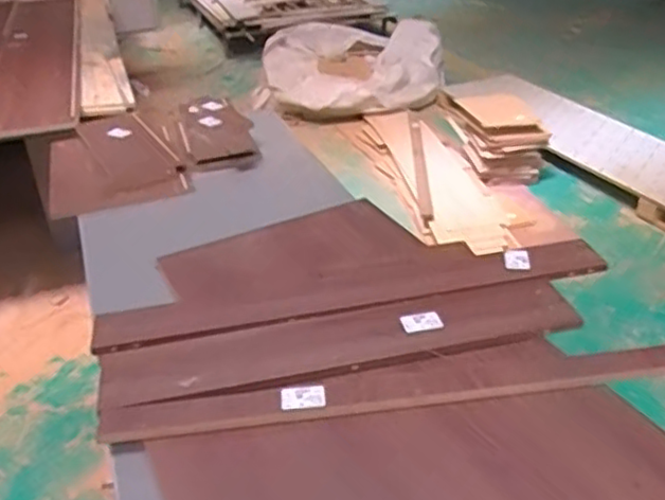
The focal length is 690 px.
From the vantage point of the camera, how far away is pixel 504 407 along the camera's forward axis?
93.9cm

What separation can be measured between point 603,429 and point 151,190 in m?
1.103

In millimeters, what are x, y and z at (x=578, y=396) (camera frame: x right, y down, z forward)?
(342, 204, 955)

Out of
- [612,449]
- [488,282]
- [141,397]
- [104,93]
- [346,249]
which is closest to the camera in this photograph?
[612,449]

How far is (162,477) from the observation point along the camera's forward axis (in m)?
0.935

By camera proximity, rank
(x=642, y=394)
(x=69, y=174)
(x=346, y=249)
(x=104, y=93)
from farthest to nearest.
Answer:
(x=104, y=93), (x=642, y=394), (x=69, y=174), (x=346, y=249)

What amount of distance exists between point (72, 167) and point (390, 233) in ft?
2.756

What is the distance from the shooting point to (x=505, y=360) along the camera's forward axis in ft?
3.312

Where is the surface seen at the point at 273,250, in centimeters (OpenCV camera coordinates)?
(-11.0, 0.1, 128.7)

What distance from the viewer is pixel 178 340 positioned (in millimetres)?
1095

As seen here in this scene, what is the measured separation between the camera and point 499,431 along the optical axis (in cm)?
90.6

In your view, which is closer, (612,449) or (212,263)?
(612,449)

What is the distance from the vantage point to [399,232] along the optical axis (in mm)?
1343

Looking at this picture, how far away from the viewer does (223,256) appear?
1284 mm

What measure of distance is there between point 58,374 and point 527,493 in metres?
1.969

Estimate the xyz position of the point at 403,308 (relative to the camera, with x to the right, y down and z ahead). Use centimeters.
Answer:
(11.6, 9.6, 112.1)

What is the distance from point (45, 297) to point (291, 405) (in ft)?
6.791

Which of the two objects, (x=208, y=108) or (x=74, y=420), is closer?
(x=208, y=108)

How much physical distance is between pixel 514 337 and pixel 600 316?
5.233 feet

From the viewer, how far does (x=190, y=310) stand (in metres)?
1.143

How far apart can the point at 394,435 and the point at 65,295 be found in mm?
2127

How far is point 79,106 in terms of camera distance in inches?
97.34

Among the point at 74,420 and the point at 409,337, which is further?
the point at 74,420
